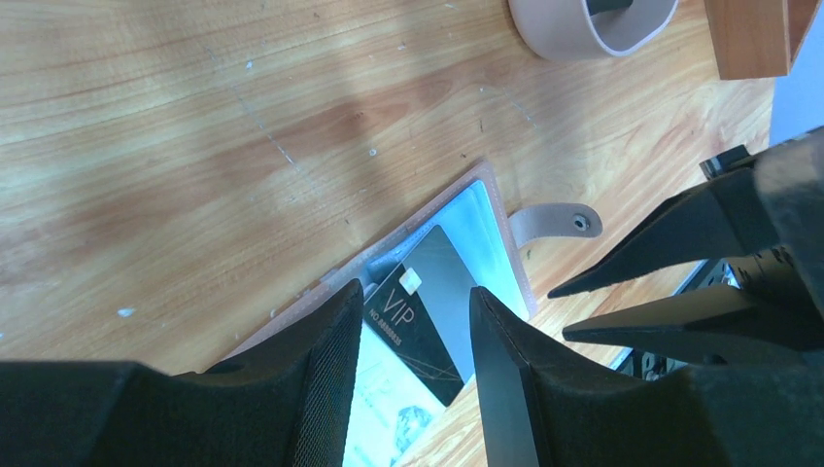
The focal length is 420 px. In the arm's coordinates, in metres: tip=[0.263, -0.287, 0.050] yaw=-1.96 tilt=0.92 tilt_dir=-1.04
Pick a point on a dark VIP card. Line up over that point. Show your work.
Dark VIP card: pixel (395, 315)
Where the gripper would land: (363, 267)
Offset right in the image ≈ 0.013 m
Offset up in the image ≈ -0.023 m
Image right, in the arm's axes = (cos(yaw), sin(yaw)) = (cos(-1.96), sin(-1.96)) = (-0.379, -0.925)
Image up, in the arm's axes = (-sin(yaw), cos(yaw)) = (0.925, -0.379)
Move = offset right × image right + offset up × image up = 0.013 × (-0.379, -0.925) + (-0.023) × (0.925, -0.379) = (-0.026, -0.003) m
Target = tip + move = (0.263, -0.287) + (-0.026, -0.003) = (0.237, -0.290) m
Length of the move = √((-0.026)² + (-0.003)²) = 0.026 m
Already lined up (within 0.02 m)? 0.026 ≥ 0.02, so no
